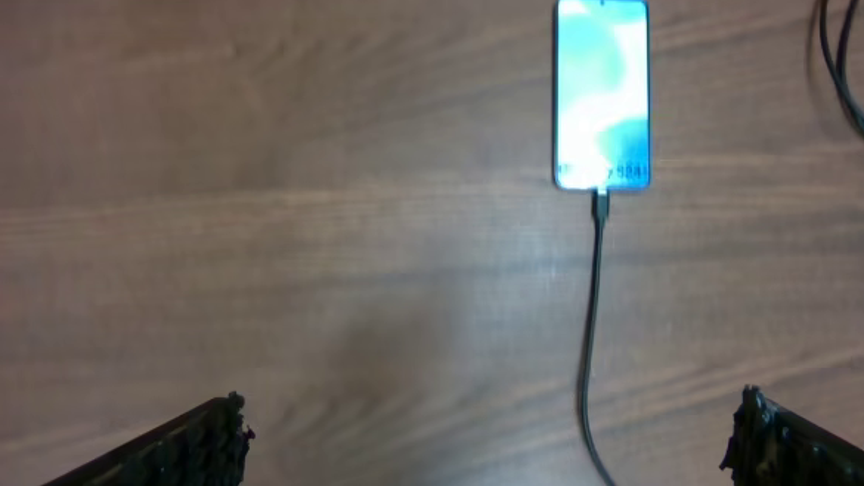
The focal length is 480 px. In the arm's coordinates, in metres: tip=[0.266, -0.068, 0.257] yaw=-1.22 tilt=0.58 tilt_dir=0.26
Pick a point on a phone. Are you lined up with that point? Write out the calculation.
Phone: at (601, 21)
Going straight down, the gripper lands at: (451, 345)
Error right in the picture ≈ 0.117 m
Error up in the picture ≈ 0.258 m
Picture right, in the arm's axes = (cos(yaw), sin(yaw)) = (cos(-1.22), sin(-1.22)) = (0.344, -0.939)
Picture up, in the arm's axes = (-sin(yaw), cos(yaw)) = (0.939, 0.344)
Move = error right × picture right + error up × picture up = 0.117 × (0.344, -0.939) + 0.258 × (0.939, 0.344) = (0.283, -0.021) m
Target = tip + move = (0.266, -0.068) + (0.283, -0.021) = (0.549, -0.089) m
Distance to move = √(0.283² + (-0.021)²) = 0.284 m
Lined up (within 0.02 m)? 0.284 ≥ 0.02, so no
